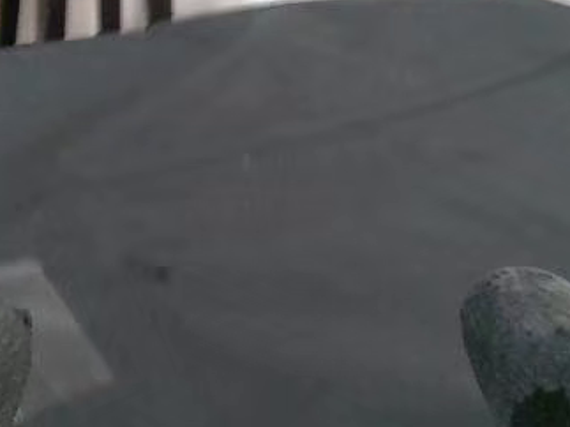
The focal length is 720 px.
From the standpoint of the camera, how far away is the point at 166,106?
1.395 feet

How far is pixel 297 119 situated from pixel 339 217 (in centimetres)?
10.7

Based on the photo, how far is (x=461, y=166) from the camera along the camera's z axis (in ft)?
1.367

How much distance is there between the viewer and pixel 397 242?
0.341 metres

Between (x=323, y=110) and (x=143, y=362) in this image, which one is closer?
(x=143, y=362)

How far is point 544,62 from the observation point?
583mm

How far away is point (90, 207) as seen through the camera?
324mm

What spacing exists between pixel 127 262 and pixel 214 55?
24.5cm

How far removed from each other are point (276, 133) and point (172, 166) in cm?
7.7

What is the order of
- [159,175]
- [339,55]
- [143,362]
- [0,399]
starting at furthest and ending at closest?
[339,55] → [159,175] → [143,362] → [0,399]

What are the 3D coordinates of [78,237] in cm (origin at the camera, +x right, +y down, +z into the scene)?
(-9.0, 1.0, 30.2)

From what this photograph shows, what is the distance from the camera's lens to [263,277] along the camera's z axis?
0.299 meters

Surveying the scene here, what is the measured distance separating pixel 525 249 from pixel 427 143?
10.7 centimetres

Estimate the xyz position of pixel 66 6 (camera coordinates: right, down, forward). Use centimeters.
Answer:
(-27.4, -26.0, 87.3)

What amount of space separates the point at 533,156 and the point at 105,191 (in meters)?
0.254

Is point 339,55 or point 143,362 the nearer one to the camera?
point 143,362

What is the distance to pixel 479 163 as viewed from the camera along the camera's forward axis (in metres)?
0.424

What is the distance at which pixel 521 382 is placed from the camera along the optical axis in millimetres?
88

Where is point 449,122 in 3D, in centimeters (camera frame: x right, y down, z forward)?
(10.0, -5.6, 46.5)

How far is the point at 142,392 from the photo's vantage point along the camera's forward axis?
0.757 feet

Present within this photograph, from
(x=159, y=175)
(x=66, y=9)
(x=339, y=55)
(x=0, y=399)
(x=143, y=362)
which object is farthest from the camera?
(x=66, y=9)

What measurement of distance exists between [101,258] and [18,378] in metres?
0.206
